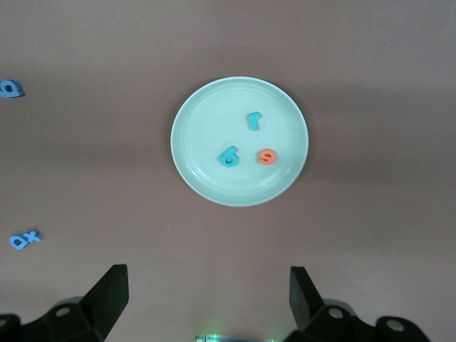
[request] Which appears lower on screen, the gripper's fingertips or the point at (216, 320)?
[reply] In the camera image, the point at (216, 320) appears lower than the gripper's fingertips.
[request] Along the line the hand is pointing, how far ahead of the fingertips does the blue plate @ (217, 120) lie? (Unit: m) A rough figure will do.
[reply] Roughly 0.25 m ahead of the tips.
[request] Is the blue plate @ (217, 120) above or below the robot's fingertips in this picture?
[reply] The blue plate @ (217, 120) appears above the robot's fingertips in the picture.
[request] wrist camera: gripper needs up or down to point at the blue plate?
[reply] I'd say up.
